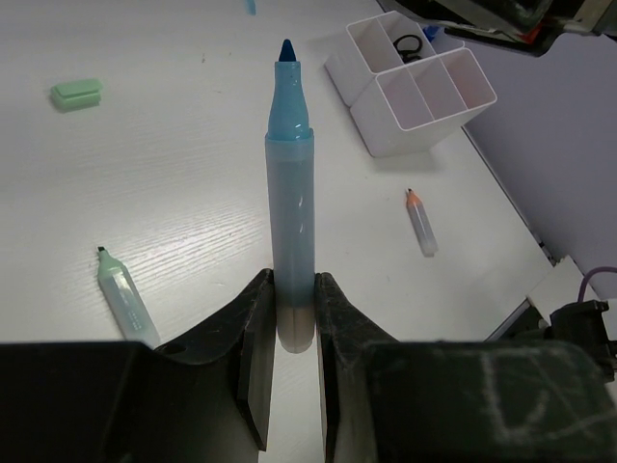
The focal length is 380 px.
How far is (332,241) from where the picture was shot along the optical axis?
46.5cm

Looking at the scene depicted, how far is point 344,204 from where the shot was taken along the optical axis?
49.9 cm

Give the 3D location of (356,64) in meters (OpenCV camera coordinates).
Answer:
(0.065, -0.249, 0.542)

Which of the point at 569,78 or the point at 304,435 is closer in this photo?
the point at 304,435

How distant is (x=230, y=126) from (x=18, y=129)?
0.211 meters

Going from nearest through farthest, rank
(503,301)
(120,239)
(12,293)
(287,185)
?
1. (287,185)
2. (12,293)
3. (120,239)
4. (503,301)

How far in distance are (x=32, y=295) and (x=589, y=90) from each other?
0.799 m

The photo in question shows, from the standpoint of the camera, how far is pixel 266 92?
515 mm

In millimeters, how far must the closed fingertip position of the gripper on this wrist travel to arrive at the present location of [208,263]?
249

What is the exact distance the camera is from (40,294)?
0.986 feet

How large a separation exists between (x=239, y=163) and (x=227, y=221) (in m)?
0.080

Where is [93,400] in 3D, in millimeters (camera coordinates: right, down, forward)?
(-18, 14, 32)

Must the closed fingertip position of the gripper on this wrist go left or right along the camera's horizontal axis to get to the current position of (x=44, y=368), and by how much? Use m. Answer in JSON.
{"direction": "left", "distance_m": 0.018}

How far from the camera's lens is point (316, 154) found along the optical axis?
0.512 metres

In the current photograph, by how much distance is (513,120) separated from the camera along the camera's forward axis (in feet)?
2.329

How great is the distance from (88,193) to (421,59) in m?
0.486

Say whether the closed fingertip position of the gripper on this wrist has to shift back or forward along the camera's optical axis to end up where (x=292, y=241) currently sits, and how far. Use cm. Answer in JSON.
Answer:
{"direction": "back", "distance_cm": 3.3}

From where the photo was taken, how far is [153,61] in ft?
1.460

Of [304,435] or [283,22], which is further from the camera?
[283,22]

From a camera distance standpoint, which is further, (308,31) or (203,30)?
(308,31)

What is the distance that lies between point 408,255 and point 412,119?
0.640ft

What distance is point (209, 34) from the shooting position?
506 millimetres

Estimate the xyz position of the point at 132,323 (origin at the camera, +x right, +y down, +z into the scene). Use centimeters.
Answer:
(-15.2, 7.4, 31.8)

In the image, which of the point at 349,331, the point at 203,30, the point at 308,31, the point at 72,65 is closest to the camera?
the point at 349,331

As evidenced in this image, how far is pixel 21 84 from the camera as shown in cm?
36.1

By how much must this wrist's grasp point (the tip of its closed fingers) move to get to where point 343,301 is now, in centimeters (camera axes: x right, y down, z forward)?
(1.5, 0.2, -4.1)

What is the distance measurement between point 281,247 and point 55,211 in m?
0.304
